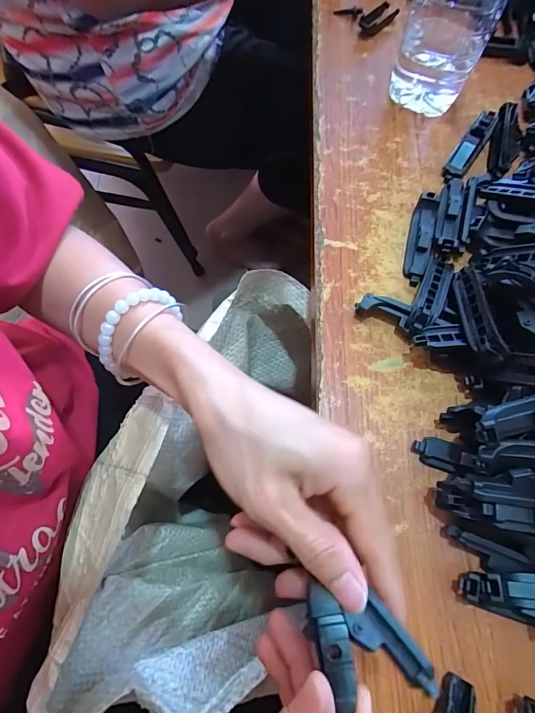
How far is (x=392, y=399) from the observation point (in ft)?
0.91

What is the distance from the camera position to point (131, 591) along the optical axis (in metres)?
0.33

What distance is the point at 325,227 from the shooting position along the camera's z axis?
32.4 centimetres

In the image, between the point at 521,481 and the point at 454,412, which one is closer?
the point at 521,481

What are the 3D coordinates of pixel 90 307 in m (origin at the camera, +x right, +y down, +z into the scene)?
(-0.108, -0.030, 0.248)

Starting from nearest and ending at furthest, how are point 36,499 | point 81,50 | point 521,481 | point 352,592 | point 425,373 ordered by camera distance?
point 352,592 < point 521,481 < point 36,499 < point 425,373 < point 81,50

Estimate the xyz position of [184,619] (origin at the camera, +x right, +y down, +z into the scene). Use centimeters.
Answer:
(-7.0, 22.1, 34.0)

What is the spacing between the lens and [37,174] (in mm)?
246

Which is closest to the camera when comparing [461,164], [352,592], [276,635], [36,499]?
[352,592]

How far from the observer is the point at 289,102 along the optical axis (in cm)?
57.3

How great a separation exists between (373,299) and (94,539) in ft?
0.81

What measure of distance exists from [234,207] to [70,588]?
782 millimetres

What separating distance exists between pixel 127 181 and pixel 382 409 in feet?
2.15

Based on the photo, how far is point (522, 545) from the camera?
226 mm

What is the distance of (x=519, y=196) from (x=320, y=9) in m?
0.29

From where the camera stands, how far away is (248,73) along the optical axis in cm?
55.5

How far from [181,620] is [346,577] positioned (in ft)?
0.80

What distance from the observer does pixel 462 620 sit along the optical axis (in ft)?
0.77

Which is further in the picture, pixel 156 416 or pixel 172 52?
pixel 172 52

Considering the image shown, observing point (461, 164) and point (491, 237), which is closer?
point (491, 237)

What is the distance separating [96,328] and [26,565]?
0.497 feet

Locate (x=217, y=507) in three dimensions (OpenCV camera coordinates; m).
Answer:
(-0.060, 0.181, 0.486)

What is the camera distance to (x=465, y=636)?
0.760 feet
